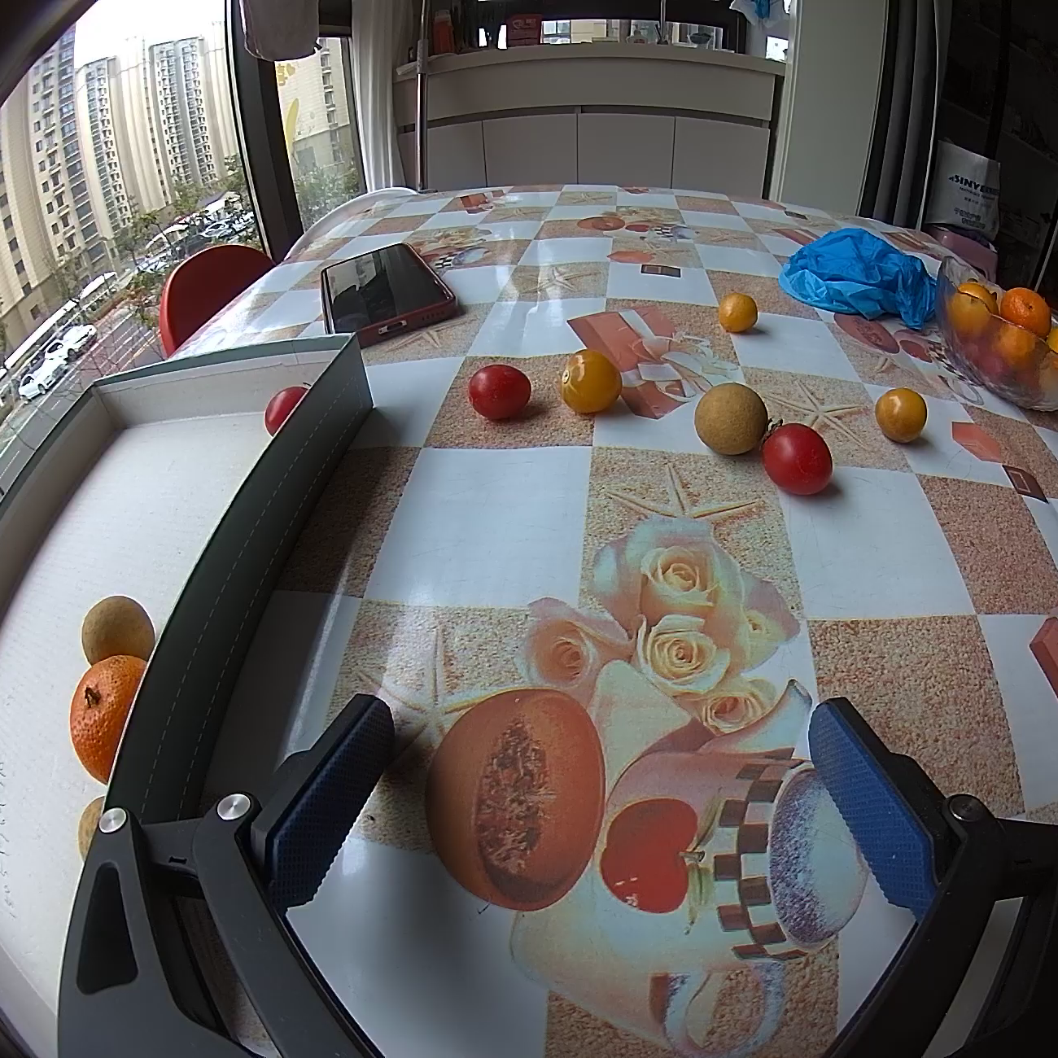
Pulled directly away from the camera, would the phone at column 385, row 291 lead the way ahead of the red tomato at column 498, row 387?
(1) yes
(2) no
1

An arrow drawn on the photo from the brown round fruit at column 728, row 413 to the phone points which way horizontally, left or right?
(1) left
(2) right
1

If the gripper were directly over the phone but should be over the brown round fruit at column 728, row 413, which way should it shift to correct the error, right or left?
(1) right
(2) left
1

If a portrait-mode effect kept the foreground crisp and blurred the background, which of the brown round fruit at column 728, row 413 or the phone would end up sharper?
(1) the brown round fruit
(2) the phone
1

